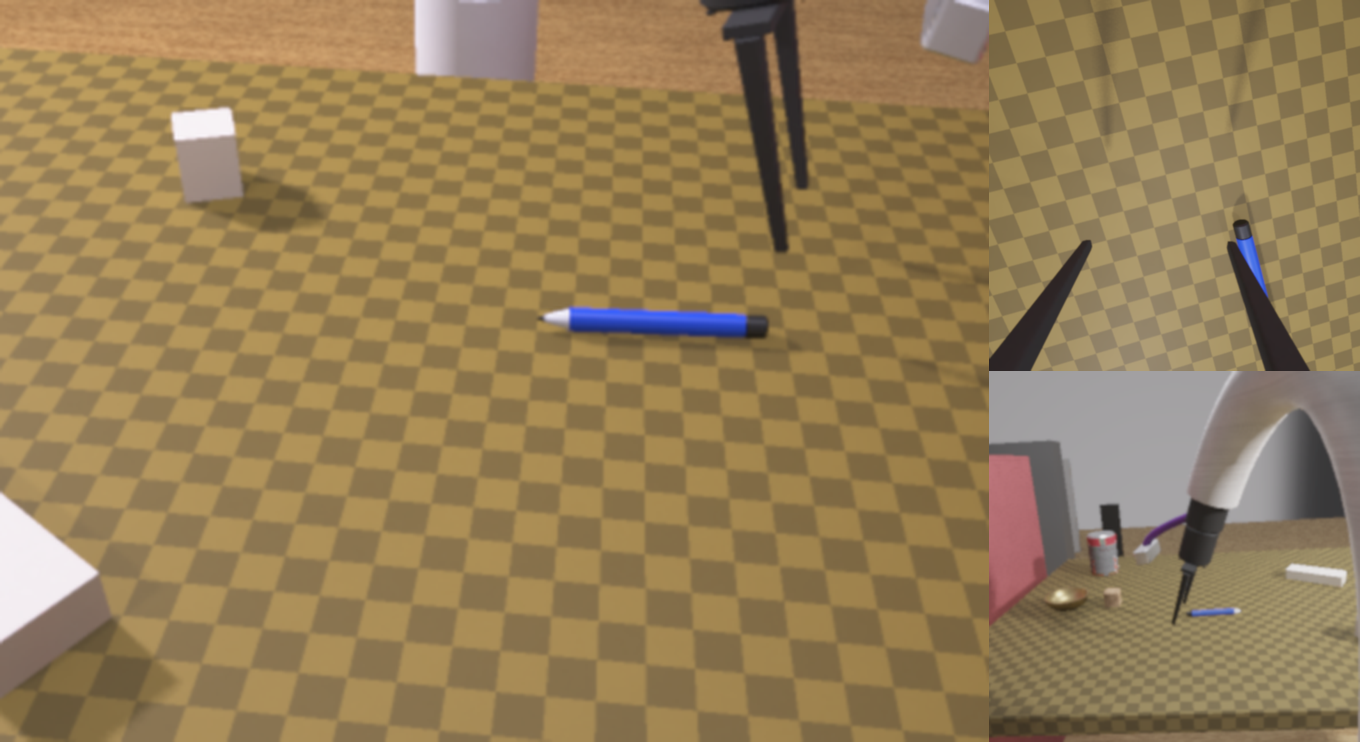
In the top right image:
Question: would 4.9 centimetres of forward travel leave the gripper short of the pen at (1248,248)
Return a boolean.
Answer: false

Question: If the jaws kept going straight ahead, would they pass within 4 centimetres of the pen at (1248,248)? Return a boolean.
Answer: false

